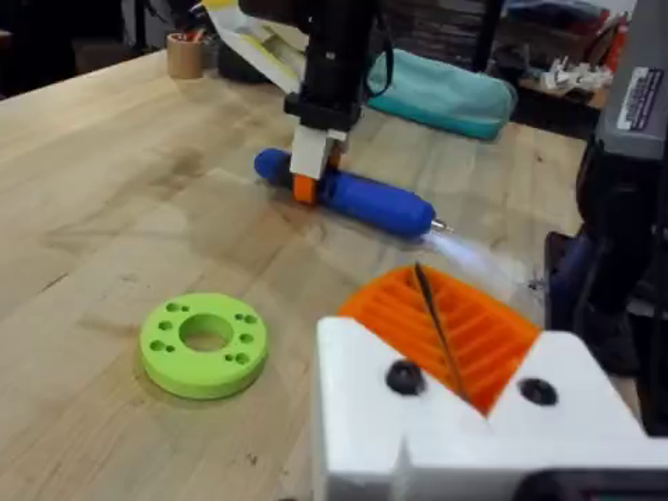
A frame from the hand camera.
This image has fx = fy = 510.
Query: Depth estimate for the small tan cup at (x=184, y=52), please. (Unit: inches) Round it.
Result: 32 inches.
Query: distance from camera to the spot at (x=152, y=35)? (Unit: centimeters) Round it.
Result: 236 centimeters.
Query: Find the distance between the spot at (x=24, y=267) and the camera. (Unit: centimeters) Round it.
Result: 39 centimeters.
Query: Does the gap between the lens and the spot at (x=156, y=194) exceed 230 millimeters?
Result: Yep.
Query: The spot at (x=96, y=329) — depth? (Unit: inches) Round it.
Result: 14 inches.
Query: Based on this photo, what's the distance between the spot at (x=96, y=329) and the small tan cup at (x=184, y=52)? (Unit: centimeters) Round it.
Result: 60 centimeters.
